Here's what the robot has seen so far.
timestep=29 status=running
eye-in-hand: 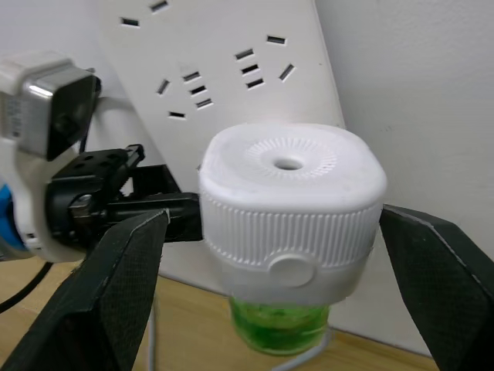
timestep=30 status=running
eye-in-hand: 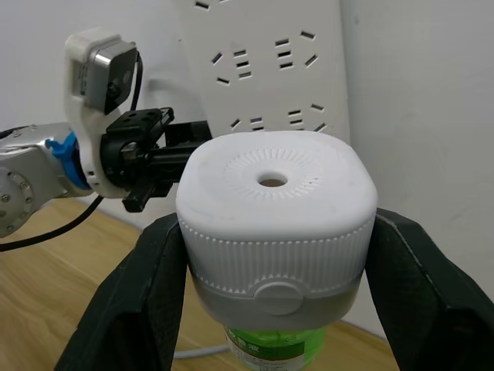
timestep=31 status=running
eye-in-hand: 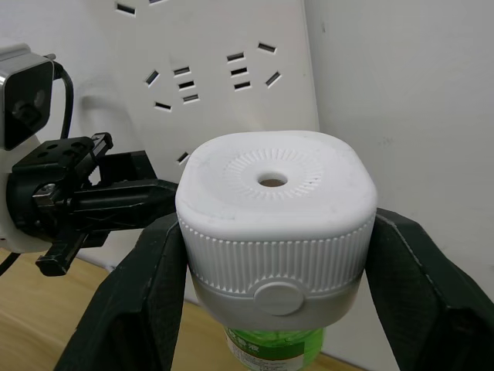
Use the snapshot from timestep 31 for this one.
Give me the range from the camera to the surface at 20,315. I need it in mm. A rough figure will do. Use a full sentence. The z-distance from the camera to the surface at 20,315 is 388 mm.
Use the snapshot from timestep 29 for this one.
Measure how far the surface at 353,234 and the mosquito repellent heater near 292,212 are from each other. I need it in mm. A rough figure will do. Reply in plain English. Straight-line distance, the surface at 353,234 to the mosquito repellent heater near 292,212: 19 mm.
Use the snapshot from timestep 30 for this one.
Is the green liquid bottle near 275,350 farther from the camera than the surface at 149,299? yes
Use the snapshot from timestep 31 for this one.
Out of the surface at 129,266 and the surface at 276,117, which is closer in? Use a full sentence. Checking the surface at 129,266 against the surface at 276,117, the one with less depth is the surface at 129,266.
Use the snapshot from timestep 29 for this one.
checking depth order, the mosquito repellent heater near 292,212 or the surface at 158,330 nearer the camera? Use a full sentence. Looking at the mosquito repellent heater near 292,212 and the surface at 158,330, what sits nearer the lens is the mosquito repellent heater near 292,212.
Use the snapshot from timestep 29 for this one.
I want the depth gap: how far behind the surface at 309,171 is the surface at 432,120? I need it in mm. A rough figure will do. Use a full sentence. The additional distance from the camera to the surface at 432,120, beyond the surface at 309,171, is 70 mm.
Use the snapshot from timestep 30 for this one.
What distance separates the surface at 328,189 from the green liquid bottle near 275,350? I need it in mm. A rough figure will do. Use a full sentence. A string stretched from the surface at 328,189 to the green liquid bottle near 275,350 would measure 60 mm.
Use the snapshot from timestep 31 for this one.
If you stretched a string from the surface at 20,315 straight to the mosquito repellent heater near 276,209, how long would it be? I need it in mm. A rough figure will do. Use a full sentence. A string stretched from the surface at 20,315 to the mosquito repellent heater near 276,209 would measure 464 mm.
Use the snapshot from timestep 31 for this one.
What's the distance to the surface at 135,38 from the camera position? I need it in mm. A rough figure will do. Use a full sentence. The distance between the lens and the surface at 135,38 is 116 mm.
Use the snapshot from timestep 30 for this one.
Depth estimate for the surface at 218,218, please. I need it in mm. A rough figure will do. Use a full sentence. From the lens, the surface at 218,218 is about 73 mm away.
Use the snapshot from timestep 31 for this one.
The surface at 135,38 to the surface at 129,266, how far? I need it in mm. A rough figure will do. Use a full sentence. The distance of the surface at 135,38 from the surface at 129,266 is about 91 mm.
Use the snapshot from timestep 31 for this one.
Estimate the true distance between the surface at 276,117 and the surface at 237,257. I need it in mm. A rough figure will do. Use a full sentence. The distance separating the surface at 276,117 and the surface at 237,257 is roughly 83 mm.
